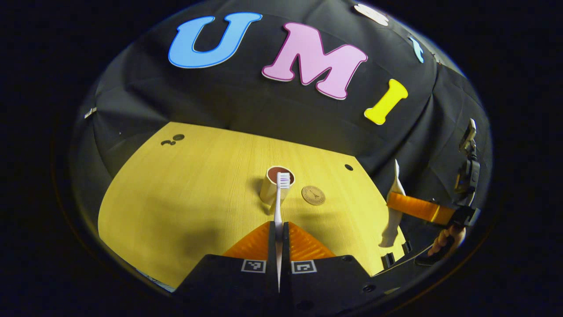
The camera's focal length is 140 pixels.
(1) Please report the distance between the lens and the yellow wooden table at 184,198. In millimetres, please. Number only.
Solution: 299
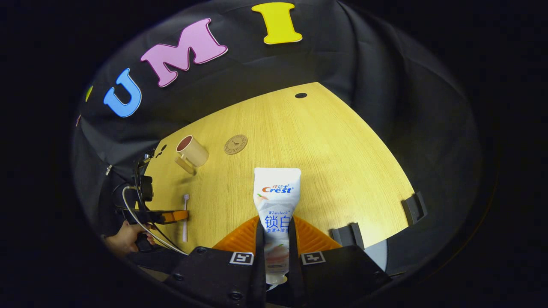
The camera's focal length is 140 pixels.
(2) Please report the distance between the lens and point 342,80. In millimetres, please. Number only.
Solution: 533
